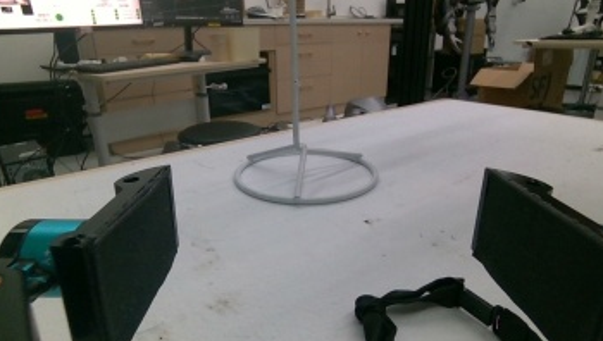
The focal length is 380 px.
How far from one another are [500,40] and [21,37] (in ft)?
13.317

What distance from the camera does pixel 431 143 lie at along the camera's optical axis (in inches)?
18.19

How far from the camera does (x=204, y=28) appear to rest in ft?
6.581

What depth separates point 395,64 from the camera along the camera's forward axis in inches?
140.83

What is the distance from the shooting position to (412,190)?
1.090 feet

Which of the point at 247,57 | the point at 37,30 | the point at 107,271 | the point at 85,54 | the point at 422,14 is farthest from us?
the point at 85,54

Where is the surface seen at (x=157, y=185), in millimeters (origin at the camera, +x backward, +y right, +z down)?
(-81, -32, 3)

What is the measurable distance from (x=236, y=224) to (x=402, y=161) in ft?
0.673

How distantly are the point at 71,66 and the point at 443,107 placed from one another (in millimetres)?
1381

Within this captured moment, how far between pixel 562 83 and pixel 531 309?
8.936ft

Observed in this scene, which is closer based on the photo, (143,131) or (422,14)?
(422,14)

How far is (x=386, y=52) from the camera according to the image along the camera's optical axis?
349.2cm

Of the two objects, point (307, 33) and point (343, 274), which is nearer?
point (343, 274)

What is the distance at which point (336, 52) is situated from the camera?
3.179m

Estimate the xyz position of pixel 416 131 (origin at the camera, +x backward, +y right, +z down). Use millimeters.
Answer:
(-513, 155, -53)

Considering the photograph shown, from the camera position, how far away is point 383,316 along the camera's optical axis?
17.0 centimetres

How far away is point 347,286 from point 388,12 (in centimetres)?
390.0

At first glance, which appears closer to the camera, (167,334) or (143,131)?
(167,334)

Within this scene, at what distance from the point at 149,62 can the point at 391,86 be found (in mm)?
2623

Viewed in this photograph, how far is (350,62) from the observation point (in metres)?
3.288

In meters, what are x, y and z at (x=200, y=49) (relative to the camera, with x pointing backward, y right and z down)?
(-2.058, -0.561, -0.676)

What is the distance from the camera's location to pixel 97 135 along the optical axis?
1645 mm

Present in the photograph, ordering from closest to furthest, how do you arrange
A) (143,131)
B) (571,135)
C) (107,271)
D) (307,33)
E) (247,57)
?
(107,271), (571,135), (247,57), (143,131), (307,33)
